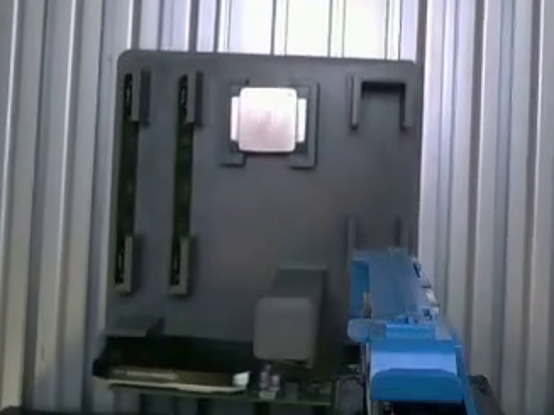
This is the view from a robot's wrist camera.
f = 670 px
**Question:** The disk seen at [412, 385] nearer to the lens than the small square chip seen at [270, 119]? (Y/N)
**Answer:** Y

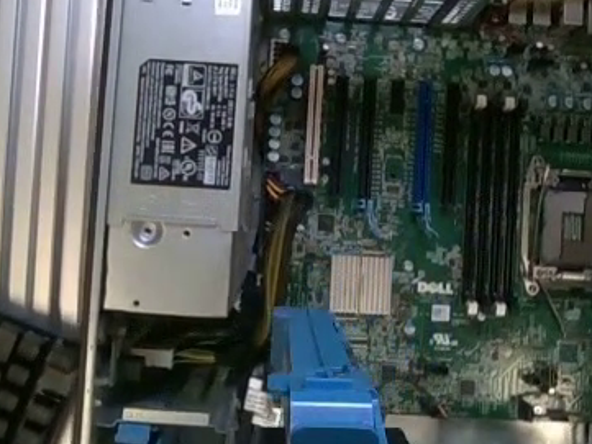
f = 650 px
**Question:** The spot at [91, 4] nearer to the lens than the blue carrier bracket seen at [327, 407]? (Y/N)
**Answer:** N

